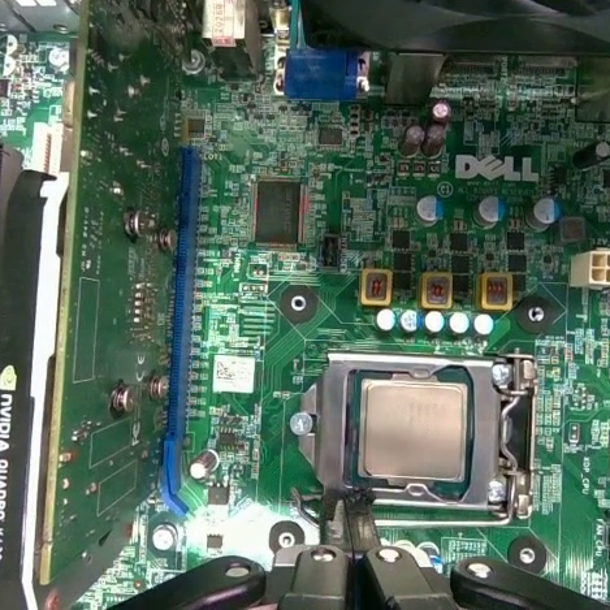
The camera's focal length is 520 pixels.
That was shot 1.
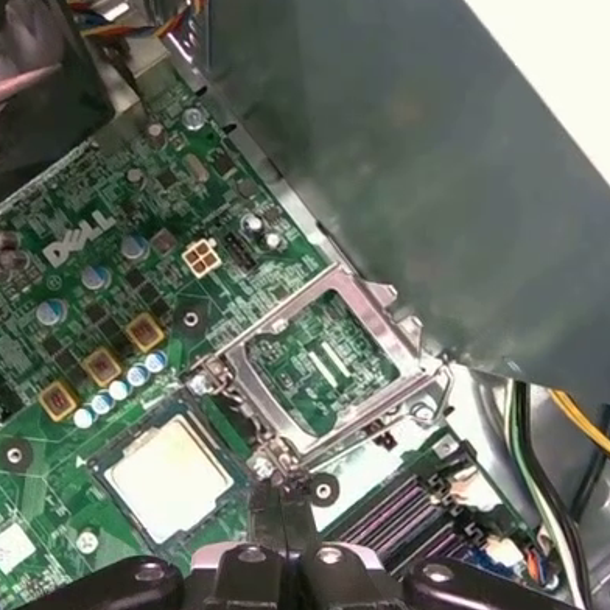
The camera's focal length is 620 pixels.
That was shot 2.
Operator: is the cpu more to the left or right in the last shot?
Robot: left
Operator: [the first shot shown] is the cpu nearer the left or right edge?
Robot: right
